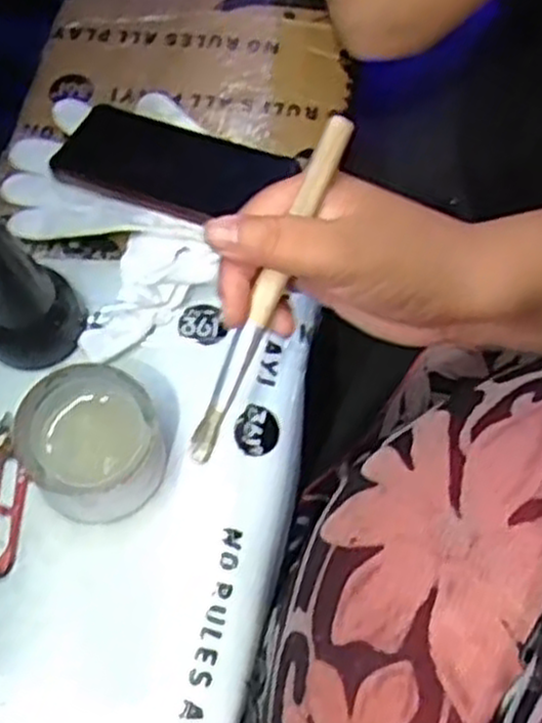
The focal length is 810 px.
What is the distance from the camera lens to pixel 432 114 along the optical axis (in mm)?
759

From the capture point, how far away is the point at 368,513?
347 millimetres

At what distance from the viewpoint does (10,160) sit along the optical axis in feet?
2.024

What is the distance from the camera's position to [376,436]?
63.0cm

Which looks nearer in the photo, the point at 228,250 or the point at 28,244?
the point at 228,250

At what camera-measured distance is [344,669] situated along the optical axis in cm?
31.2

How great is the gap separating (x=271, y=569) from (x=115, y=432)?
4.97 inches

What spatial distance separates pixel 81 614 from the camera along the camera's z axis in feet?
1.540

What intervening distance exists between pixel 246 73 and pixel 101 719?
49.0cm

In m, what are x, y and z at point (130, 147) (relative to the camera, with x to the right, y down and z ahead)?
(-0.105, -0.159, 0.607)

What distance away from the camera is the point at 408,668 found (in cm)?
29.2

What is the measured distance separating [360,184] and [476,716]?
214 millimetres

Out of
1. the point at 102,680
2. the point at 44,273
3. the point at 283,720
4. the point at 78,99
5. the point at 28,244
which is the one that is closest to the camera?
the point at 283,720

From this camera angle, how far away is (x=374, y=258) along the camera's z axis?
0.332m

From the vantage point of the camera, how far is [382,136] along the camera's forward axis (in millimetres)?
810

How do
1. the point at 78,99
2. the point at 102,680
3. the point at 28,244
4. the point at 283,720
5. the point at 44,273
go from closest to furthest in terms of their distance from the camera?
1. the point at 283,720
2. the point at 102,680
3. the point at 44,273
4. the point at 28,244
5. the point at 78,99

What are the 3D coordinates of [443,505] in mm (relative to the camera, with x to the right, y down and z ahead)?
(67, 57, 321)

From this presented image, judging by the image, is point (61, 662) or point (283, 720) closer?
point (283, 720)

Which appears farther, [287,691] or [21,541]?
[21,541]

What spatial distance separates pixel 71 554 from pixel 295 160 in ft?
1.071

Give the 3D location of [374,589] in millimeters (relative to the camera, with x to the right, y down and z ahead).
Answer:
(40, 89, 318)

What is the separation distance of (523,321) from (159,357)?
0.869 ft

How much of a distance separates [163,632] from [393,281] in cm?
25.8
